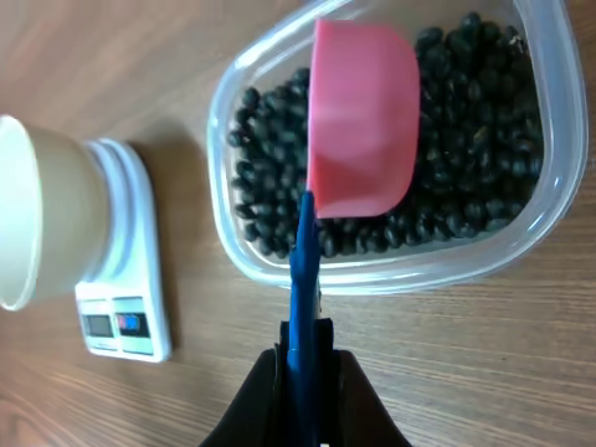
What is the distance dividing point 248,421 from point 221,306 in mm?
273

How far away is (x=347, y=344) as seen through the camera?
0.248 m

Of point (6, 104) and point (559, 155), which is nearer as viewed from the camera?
point (559, 155)

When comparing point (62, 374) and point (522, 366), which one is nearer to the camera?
point (522, 366)

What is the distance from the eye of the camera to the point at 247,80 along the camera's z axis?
20.2cm

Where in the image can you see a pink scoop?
[360, 118]

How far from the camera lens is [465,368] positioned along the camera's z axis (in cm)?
20.1

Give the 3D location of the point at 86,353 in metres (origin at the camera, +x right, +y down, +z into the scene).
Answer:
(-0.261, 0.161, 0.503)

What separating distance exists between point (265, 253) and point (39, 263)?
0.214 metres

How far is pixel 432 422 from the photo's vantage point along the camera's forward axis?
21.3 cm

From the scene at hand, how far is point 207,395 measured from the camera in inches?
13.49

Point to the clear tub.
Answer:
(544, 224)

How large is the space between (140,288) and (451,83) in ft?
1.008

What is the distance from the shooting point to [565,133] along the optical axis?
0.113m

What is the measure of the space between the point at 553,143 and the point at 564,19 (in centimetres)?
3.6

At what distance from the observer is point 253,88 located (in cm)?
20.3

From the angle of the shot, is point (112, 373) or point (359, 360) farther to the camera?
point (112, 373)

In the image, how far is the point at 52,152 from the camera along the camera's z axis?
325 mm

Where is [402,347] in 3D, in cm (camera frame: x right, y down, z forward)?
(5.9, 6.9, 22.4)

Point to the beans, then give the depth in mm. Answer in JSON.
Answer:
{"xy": [462, 137], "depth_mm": 173}
